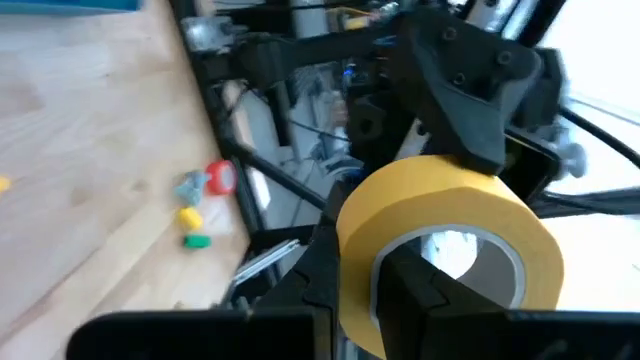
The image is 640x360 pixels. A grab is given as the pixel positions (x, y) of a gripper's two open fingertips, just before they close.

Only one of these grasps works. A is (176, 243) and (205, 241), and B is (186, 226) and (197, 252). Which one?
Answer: A

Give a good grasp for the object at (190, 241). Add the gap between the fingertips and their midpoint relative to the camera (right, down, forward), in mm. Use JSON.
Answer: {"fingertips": [[184, 256], [199, 230]], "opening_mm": 55, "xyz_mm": [-194, 89, 483]}

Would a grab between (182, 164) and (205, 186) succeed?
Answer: Yes

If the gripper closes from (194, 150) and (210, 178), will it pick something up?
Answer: No

